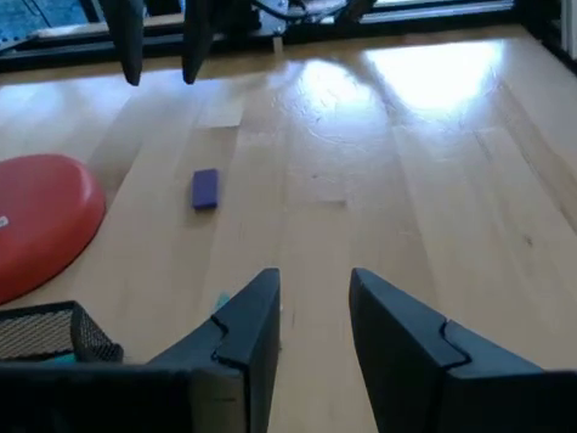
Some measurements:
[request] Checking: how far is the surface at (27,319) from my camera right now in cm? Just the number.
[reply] 18.8
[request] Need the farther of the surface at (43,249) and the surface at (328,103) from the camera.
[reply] surface at (328,103)
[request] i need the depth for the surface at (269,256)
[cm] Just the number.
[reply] 26.3
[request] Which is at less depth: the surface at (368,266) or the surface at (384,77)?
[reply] surface at (368,266)
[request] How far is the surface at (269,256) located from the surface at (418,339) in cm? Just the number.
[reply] 19.9
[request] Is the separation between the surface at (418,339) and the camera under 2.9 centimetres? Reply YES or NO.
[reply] NO
